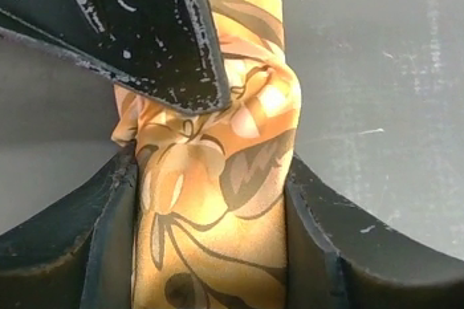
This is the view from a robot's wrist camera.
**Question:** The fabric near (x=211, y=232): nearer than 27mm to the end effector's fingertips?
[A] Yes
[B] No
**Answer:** B

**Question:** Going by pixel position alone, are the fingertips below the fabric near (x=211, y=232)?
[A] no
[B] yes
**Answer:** A

